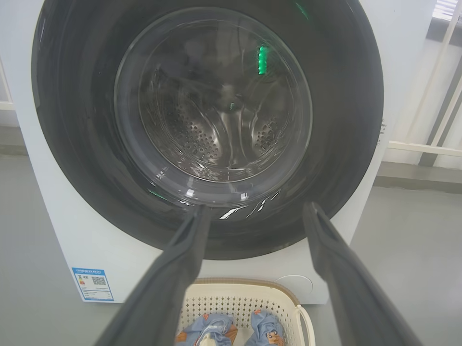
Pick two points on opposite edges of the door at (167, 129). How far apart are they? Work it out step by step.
Physical size ≈ 48.1 cm
Endpoints: (42, 129), (379, 129)
Size in pixels = 379 - 42 = 337 px
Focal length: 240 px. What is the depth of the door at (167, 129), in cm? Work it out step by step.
Depth = focal length * physical size / size in pixels = 240 * 48.1 / 337 = 34.3 cm
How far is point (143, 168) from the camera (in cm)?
40.5
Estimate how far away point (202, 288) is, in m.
0.498
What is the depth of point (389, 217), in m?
1.088
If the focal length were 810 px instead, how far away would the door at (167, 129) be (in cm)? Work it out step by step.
Depth = focal length * physical size / size in pixels = 810 * 48.1 / 337 = 115.6 cm
